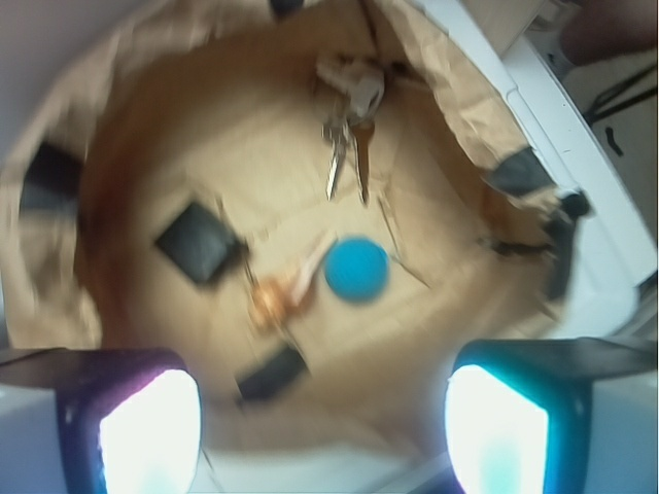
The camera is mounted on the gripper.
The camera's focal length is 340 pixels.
how far is the brown paper nest located at (135, 93) from the shell located at (287, 289) in real life
(a) 0.07 meters
(b) 0.15 meters
b
If I'm looking through this camera, how far away is the teal ball located at (356, 271)?
(a) 0.08 meters
(b) 0.21 meters
(c) 0.13 meters
b
Depth estimate for the point at (146, 22), please.
(a) 0.03 meters
(b) 0.34 meters
(c) 0.07 meters
(d) 0.16 meters
d
Give the range difference of the brown paper nest located at (135, 93) relative to the point at (508, 139).
(a) 0.02 meters
(b) 0.05 meters
b
Between the point at (101, 48) and the teal ball located at (356, 271), how far is it?
(a) 0.29 meters
(b) 0.18 meters
b
